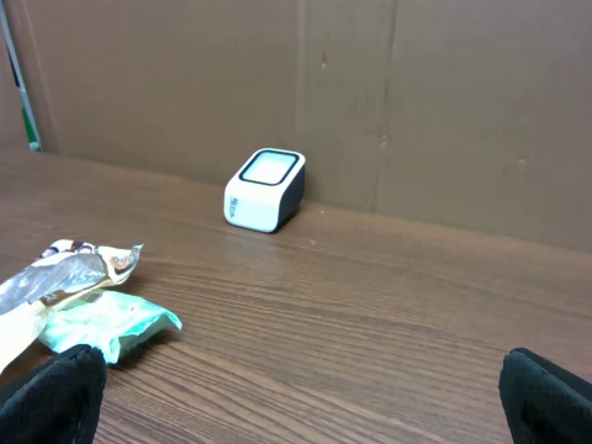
Operator: How far from the camera would you say the teal pack is? I need it in centimetres.
Robot: ~34.4 cm.
Operator: Left of the end effector or right of it, where's the teal pack?
Robot: Left.
